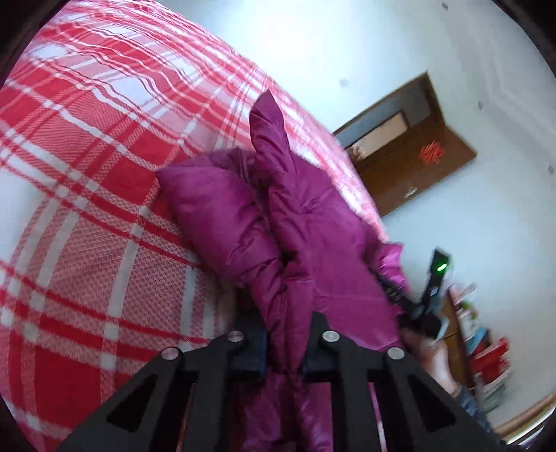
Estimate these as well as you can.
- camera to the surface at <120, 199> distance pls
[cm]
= 8.8
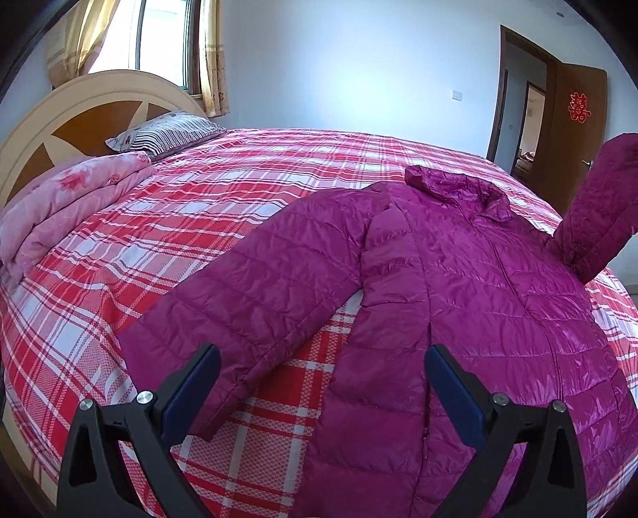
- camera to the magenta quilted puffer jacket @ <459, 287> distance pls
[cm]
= 20.9
